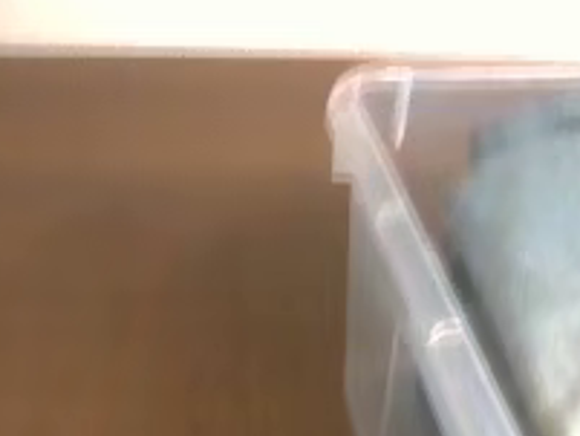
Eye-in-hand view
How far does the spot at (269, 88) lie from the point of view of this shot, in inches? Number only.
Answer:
24.4
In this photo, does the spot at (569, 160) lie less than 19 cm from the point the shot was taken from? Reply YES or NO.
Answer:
NO
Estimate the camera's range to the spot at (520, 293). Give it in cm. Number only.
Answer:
27.6
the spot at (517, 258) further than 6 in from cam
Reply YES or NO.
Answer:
YES
